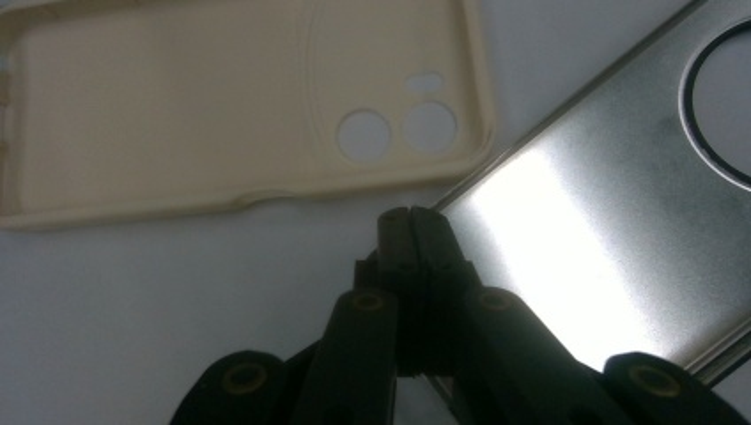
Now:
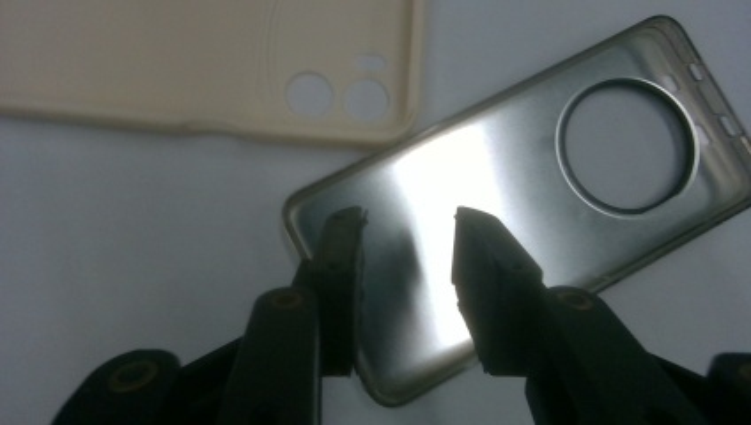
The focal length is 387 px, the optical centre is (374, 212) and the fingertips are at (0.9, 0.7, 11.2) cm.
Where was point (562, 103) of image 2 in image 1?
[678, 71]
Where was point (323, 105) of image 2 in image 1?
[381, 143]
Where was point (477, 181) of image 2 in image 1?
[584, 197]
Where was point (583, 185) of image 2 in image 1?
[735, 167]
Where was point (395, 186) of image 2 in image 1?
[480, 225]
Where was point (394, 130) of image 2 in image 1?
[471, 155]
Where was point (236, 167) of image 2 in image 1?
[300, 233]
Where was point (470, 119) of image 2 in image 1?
[561, 120]
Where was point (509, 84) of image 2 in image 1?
[601, 65]
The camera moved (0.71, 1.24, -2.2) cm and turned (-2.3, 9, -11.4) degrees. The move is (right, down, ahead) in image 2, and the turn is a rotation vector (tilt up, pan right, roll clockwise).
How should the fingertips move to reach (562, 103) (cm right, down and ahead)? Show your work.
Match in image 1: (678, 71)
Lens distortion: small
Corrected for the turn = (678, 71) rotated by (2.3, -9, 11.4) degrees = (613, 121)
Shift in x = 613 - 562 = 51 px
Pixels from centre = 613 - 374 = 239 px
Depth = (focal length * move right - pixels from centre * move ahead) / shift = (387 * 0.71 - 239 * (-2.2)) / 51 = (274.77 - (-525.8)) / 51 = 800.57 / 51 = 15.7 cm
Right of the camera = (x - centre x) * depth / focal length = (562 - 374) * 15.7 / 387 = 7.6 cm
Down from the camera = (y - centre y) * depth / focal length = (103 - 212) * 15.7 / 387 = -4.4 cm
From the fingertips = (right, down, depth) - fingertips = (7.6, -4.4, 15.7) - (0.9, 0.7, 11.2) = (6.7, -5.1, 4.5) cm
Between the fingers? no
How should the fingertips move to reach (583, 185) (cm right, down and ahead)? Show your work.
Match in image 1: (735, 167)
Lens distortion: small
Corrected for the turn = (735, 167) rotated by (2.3, -9, 11.4) degrees = (639, 216)
Shift in x = 639 - 583 = 56 px
Pixels from centre = 639 - 374 = 265 px
Depth = (focal length * move right - pixels from centre * move ahead) / shift = (387 * 0.71 - 265 * (-2.2)) / 56 = (274.77 - (-583)) / 56 = 857.77 / 56 = 15.3 cm
Right of the camera = (x - centre x) * depth / focal length = (583 - 374) * 15.3 / 387 = 8.3 cm
Down from the camera = (y - centre y) * depth / focal length = (185 - 212) * 15.3 / 387 = -1.1 cm
From the fingertips = (right, down, depth) - fingertips = (8.3, -1.1, 15.3) - (0.9, 0.7, 11.2) = (7.4, -1.8, 4.1) cm
Between the fingers? no
